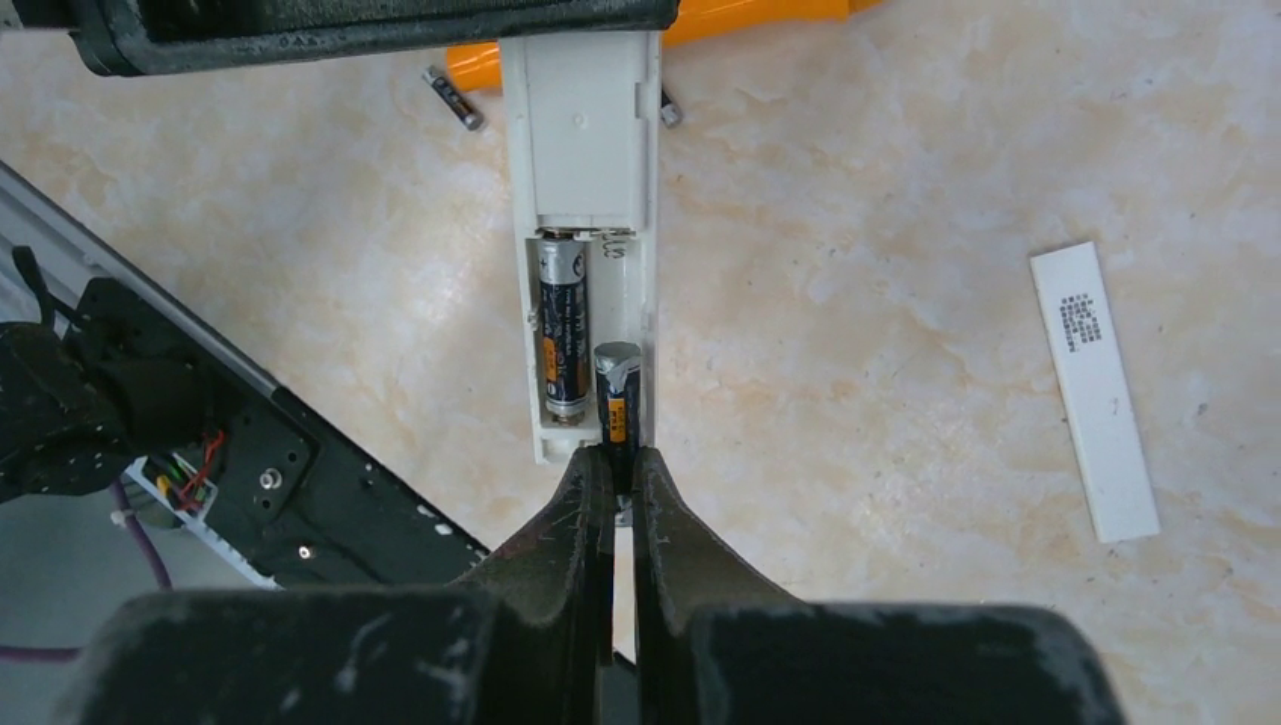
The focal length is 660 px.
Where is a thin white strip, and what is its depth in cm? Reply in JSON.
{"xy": [1074, 308], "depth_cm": 31.8}
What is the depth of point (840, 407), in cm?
35.3
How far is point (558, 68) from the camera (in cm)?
11.7
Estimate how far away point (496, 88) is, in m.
0.370
